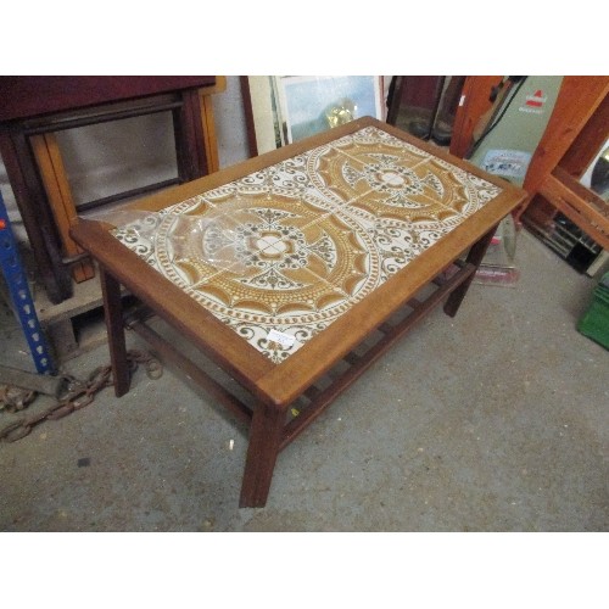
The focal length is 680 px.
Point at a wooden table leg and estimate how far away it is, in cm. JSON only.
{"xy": [115, 331], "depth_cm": 137.6}
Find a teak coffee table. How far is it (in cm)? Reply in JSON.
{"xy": [299, 271], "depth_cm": 119.7}
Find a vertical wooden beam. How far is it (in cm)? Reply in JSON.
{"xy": [60, 197], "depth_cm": 141.6}
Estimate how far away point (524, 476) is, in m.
1.48
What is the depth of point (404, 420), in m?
1.56
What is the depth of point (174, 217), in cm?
126.9
